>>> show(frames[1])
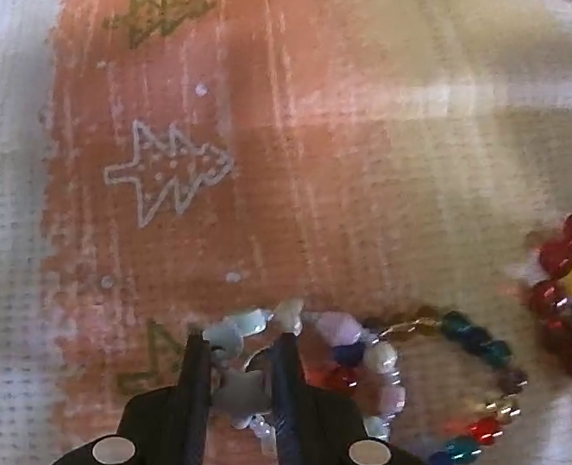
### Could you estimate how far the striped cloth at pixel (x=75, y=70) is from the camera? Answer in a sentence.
The striped cloth at pixel (x=75, y=70) has a depth from the camera of 17.4 cm.

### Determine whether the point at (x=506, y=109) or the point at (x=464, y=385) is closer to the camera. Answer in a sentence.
For the point at (x=506, y=109) versus the point at (x=464, y=385), closer to the camera is the point at (x=464, y=385).

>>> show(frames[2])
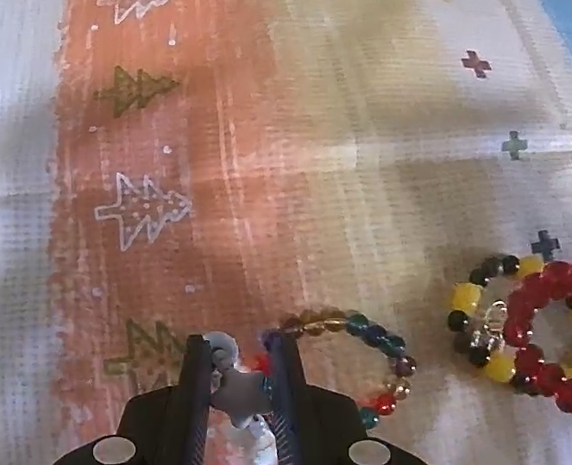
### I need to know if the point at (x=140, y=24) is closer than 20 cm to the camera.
no

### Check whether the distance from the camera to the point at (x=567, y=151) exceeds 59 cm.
no

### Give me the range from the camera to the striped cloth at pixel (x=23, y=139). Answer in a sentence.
The depth of the striped cloth at pixel (x=23, y=139) is 22.8 cm.

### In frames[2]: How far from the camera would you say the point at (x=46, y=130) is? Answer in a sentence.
Relative to the camera, the point at (x=46, y=130) sits at a depth of 23.1 cm.

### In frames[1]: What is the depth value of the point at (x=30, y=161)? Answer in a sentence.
The distance from the camera to the point at (x=30, y=161) is 16.2 cm.

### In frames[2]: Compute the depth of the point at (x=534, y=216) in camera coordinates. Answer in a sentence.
The camera is separated from the point at (x=534, y=216) by 25.0 cm.

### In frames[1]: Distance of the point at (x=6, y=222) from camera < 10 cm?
no

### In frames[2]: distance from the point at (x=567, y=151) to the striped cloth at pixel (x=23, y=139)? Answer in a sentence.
A string stretched from the point at (x=567, y=151) to the striped cloth at pixel (x=23, y=139) would measure 28.8 cm.

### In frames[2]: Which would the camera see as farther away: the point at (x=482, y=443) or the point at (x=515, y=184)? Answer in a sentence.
Of the point at (x=482, y=443) and the point at (x=515, y=184), the more remote from the camera is the point at (x=515, y=184).

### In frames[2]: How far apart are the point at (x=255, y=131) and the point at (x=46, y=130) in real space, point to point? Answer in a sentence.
The point at (x=255, y=131) and the point at (x=46, y=130) sit about 10.1 cm from each other.

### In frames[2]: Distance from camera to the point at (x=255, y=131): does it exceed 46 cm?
no

